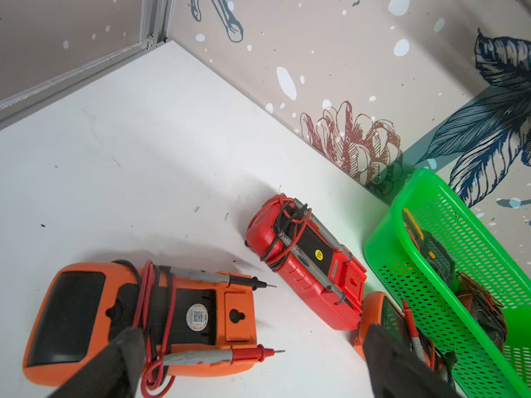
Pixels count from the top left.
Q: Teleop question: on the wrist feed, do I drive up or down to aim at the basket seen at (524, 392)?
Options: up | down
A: down
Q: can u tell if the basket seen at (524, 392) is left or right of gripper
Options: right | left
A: right
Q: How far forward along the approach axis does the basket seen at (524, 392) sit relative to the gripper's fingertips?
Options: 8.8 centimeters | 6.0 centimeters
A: 8.8 centimeters
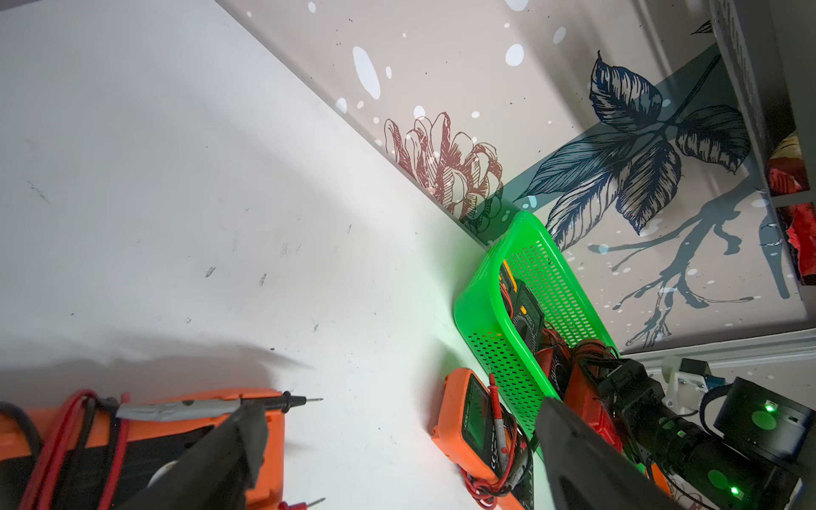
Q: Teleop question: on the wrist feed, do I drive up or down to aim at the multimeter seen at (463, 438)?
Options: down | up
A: down
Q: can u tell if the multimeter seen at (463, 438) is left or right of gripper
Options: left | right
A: right
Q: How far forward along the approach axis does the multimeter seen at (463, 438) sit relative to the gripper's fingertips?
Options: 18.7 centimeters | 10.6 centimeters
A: 10.6 centimeters
